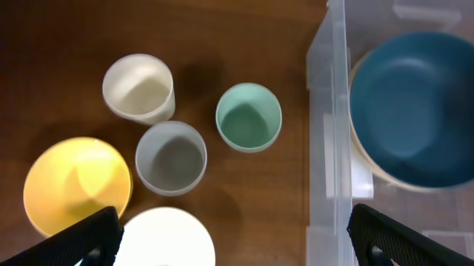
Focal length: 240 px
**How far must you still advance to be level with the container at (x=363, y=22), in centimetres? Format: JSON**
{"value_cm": 38.5}

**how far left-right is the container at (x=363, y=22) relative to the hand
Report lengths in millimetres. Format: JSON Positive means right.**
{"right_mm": 217}

